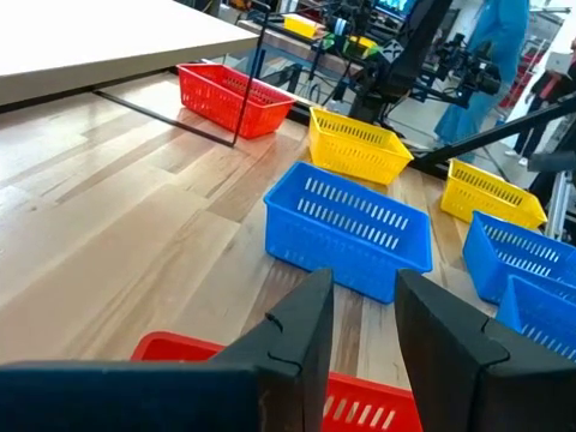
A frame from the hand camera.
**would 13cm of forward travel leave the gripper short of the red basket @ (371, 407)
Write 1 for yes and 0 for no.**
0

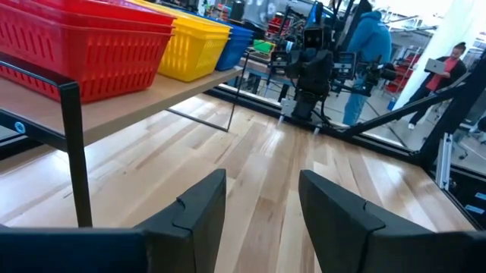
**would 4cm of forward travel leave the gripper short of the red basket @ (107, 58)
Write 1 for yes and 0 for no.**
1

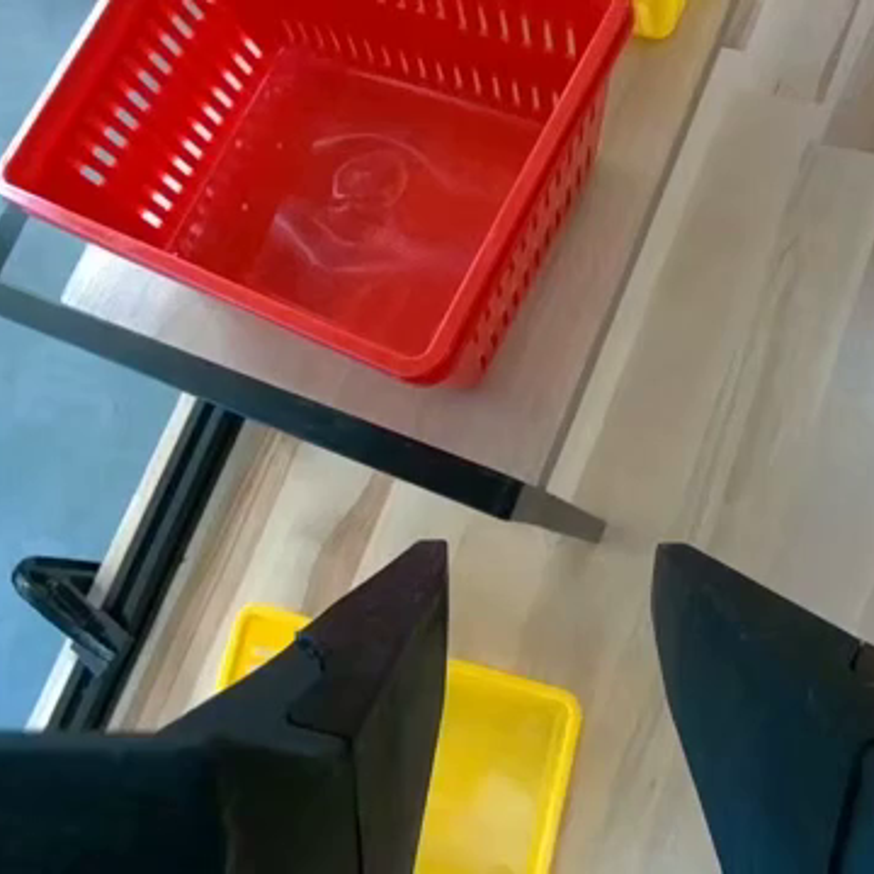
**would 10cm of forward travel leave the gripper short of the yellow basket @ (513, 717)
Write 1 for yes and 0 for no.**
1

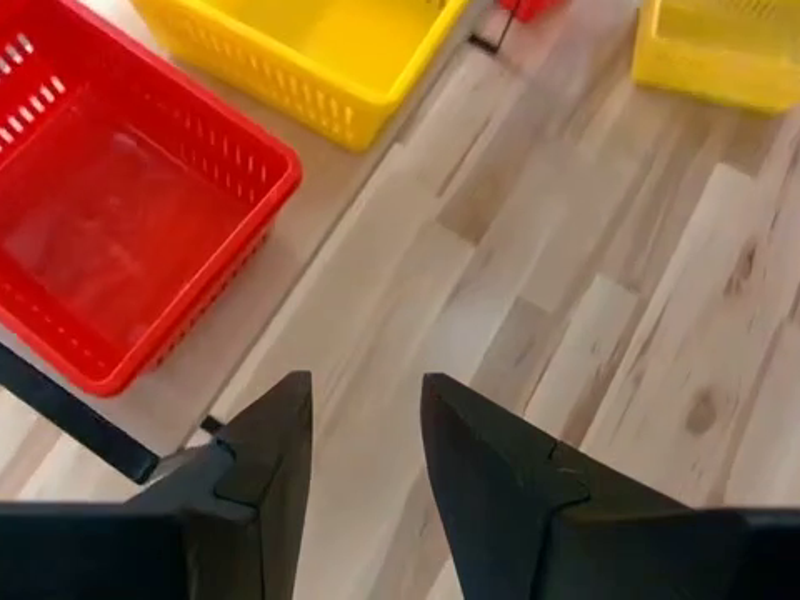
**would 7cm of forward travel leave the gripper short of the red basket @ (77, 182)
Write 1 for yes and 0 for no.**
1

